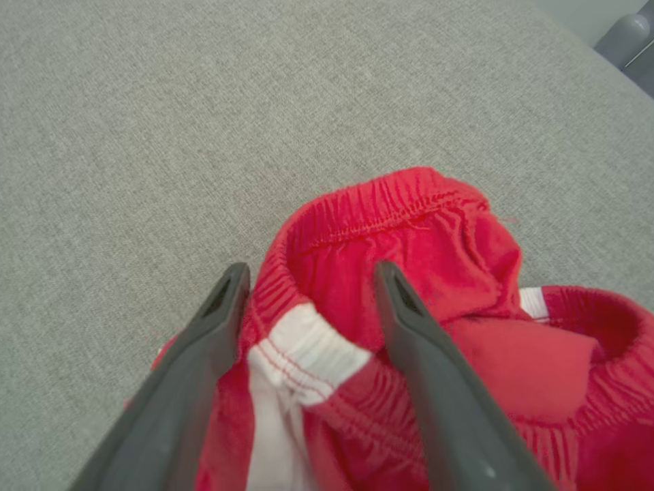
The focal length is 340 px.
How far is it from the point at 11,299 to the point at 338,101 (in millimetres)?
202

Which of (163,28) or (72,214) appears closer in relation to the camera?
(72,214)

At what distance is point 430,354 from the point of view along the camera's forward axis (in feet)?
0.251

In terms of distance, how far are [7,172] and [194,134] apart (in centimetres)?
11.1

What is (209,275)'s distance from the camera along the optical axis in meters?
0.156

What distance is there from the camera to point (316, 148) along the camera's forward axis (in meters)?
0.178

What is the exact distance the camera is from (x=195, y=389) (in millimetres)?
67

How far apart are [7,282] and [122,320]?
70 millimetres

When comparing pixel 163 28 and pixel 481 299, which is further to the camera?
pixel 163 28

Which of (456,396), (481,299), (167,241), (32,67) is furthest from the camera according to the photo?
(32,67)

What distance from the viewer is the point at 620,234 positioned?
0.590ft

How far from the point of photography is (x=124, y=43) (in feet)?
0.637

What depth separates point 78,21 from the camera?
200 millimetres

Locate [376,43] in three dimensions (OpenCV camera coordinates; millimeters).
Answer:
(30, -122, 203)

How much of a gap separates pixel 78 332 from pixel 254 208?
104 mm

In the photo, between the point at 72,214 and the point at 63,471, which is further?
the point at 72,214

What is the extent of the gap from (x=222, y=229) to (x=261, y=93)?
0.083 m

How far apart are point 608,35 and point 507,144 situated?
15.93 inches

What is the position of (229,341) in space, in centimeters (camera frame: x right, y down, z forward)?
(-2.5, 2.4, 8.4)

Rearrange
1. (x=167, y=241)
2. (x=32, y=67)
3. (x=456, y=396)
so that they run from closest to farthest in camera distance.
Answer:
(x=456, y=396), (x=167, y=241), (x=32, y=67)

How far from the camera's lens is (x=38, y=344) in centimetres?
14.9

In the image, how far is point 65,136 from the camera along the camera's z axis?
0.176m

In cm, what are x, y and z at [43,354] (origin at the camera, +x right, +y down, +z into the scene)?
(-13.7, 5.3, 14.8)
